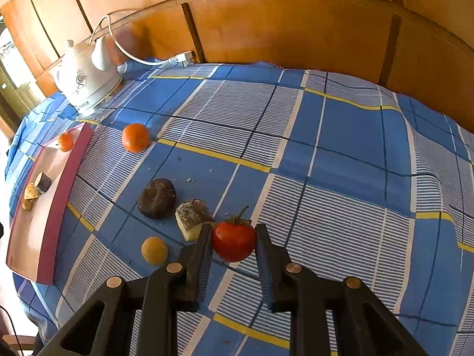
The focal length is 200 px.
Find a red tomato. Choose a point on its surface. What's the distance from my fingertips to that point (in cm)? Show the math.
Where the fingertips would meet: pixel (234, 231), depth ≈ 12.9 cm
Red tomato: pixel (234, 241), depth ≈ 10.3 cm
Ahead = object depth - fingertip depth = 10.3 - 12.9 = -2.6 cm
Right of the fingertips ≈ -0.1 cm
Down from the fingertips ≈ -0.1 cm
Total distance = √(ahead² + right² + down²) = √((-2.6)² + (-0.1)² + (-0.1)²) = 2.6 cm
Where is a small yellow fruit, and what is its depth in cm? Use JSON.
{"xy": [154, 250], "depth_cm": 16.4}
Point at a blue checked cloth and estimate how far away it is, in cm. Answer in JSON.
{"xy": [335, 143], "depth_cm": 21.5}
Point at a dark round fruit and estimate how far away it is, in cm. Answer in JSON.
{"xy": [157, 198], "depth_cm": 19.0}
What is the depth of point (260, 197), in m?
0.197
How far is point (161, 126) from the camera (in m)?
0.282
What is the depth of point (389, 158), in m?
0.189
